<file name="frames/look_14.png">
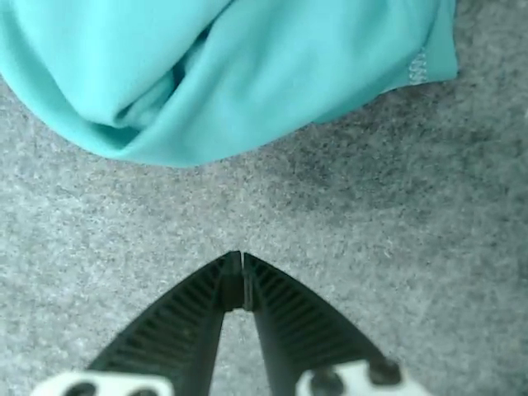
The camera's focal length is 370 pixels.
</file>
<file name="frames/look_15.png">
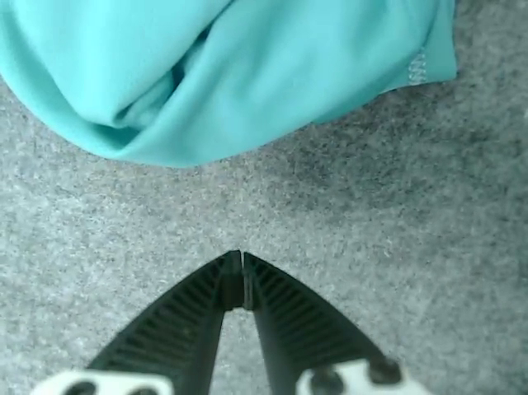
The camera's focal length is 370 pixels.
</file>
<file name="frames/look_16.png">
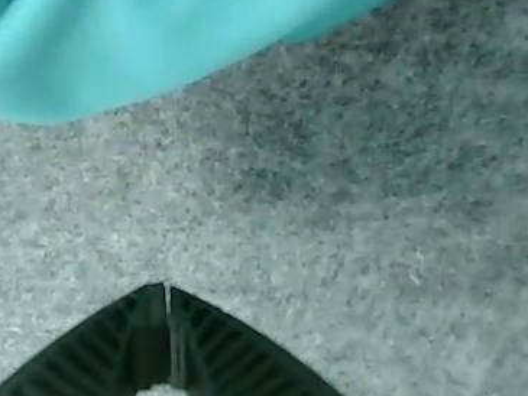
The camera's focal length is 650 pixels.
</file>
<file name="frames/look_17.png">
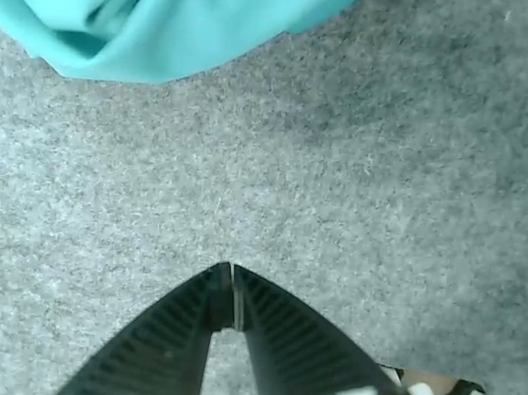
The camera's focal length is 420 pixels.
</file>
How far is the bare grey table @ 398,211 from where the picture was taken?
19.5 centimetres.
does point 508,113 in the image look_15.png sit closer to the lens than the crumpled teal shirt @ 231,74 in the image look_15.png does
Nope.
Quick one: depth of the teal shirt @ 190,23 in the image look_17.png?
13.4 centimetres.
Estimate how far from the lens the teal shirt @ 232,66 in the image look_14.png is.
11.5 centimetres.
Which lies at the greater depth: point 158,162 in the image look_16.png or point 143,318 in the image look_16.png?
Point 158,162 in the image look_16.png.
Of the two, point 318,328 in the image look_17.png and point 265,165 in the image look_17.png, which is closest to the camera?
Point 318,328 in the image look_17.png.
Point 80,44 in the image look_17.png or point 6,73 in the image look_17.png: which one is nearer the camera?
Point 80,44 in the image look_17.png.
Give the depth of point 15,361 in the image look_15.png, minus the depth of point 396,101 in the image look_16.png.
4.3 centimetres.
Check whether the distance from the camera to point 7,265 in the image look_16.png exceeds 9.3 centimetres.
Yep.
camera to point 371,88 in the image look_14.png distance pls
13.0 centimetres.
